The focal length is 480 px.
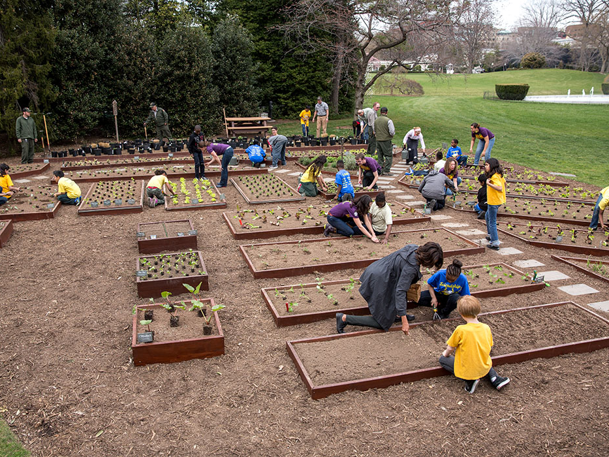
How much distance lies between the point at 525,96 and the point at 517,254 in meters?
36.0

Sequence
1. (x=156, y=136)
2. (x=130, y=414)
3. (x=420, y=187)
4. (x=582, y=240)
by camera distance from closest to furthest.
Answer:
(x=130, y=414)
(x=582, y=240)
(x=420, y=187)
(x=156, y=136)

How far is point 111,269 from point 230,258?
186 centimetres

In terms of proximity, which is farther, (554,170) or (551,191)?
(554,170)

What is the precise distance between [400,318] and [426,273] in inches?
57.3

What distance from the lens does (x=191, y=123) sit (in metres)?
20.7

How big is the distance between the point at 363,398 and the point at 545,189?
947 cm

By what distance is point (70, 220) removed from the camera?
31.3 feet

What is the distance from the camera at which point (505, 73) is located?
55024mm

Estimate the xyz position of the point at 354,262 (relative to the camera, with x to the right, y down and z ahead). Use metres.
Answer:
(0.76, 0.53, 7.50)

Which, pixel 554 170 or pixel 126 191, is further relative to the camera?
pixel 554 170

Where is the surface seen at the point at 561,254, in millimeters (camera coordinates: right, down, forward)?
(4330, 446, 8268)

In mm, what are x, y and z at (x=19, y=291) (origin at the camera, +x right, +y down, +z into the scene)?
(-3998, 883, 6687)

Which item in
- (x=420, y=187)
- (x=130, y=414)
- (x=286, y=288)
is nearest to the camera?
(x=130, y=414)

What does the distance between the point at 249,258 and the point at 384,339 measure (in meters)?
2.88

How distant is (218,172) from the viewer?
13.1 metres

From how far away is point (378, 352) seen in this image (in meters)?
5.22

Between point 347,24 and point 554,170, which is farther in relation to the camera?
point 347,24

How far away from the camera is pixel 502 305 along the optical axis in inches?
256

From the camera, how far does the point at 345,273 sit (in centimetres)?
736

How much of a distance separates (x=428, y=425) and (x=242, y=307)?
2.89m

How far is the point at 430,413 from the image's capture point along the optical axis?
176 inches

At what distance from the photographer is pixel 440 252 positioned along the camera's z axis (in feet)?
16.4
